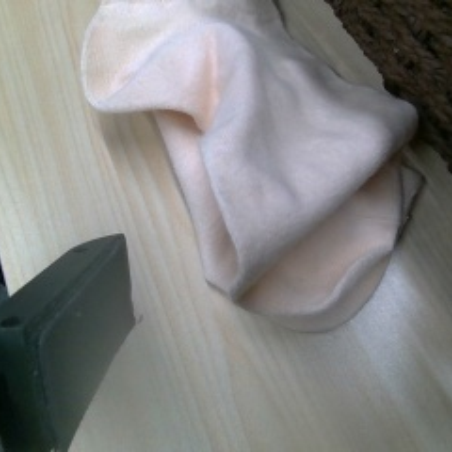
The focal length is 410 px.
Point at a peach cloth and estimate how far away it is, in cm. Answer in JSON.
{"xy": [283, 136], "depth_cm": 12.5}
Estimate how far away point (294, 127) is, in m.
0.13
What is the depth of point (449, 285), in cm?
13.6
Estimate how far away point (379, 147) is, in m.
0.13
